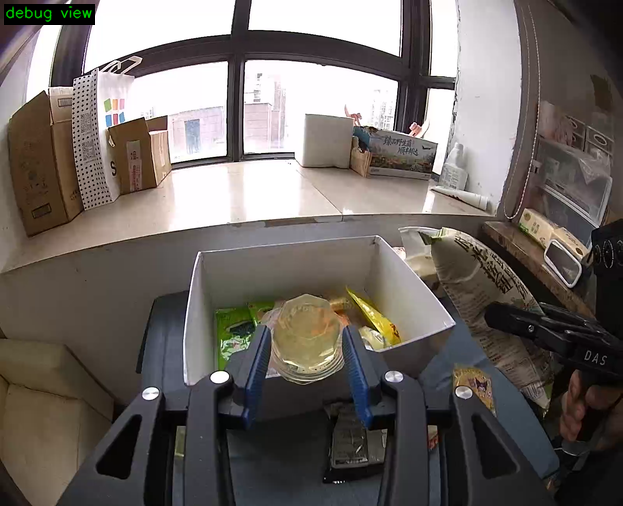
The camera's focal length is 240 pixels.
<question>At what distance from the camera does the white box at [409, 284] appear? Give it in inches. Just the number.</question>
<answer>12.4</answer>
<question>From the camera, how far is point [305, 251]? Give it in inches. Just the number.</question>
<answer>14.3</answer>
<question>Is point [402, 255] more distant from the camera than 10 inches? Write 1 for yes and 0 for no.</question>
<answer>1</answer>
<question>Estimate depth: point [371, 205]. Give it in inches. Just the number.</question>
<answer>18.9</answer>
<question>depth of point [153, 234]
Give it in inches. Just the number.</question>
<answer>13.3</answer>
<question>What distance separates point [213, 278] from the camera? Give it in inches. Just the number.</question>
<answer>13.6</answer>
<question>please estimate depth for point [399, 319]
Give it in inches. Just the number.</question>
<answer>13.5</answer>
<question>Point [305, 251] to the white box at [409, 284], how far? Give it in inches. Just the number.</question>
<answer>6.4</answer>
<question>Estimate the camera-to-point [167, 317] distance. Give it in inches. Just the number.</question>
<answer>14.4</answer>
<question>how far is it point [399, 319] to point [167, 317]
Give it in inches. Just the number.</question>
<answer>15.3</answer>
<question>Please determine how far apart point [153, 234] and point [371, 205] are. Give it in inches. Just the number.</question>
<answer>16.7</answer>
